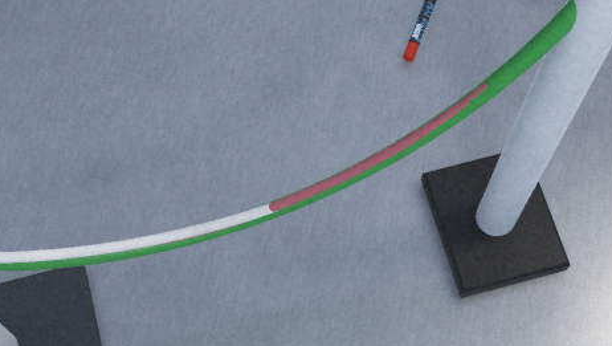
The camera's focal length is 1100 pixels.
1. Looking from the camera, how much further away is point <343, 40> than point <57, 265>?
21.4 cm
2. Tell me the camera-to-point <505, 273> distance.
69.8 cm
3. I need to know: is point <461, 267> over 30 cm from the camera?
yes
